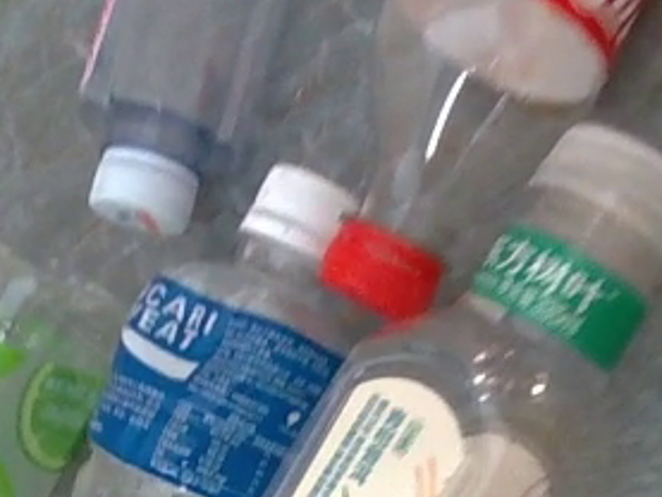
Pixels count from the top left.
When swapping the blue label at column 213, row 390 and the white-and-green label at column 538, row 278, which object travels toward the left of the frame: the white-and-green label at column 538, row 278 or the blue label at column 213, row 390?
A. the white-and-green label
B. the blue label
A.
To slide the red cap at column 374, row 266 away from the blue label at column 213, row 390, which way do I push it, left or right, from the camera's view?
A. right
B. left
A.
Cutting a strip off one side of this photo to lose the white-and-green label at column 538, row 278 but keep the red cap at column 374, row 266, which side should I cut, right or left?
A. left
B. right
B.
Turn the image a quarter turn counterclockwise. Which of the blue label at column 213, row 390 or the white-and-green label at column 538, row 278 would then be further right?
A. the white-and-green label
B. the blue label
B.
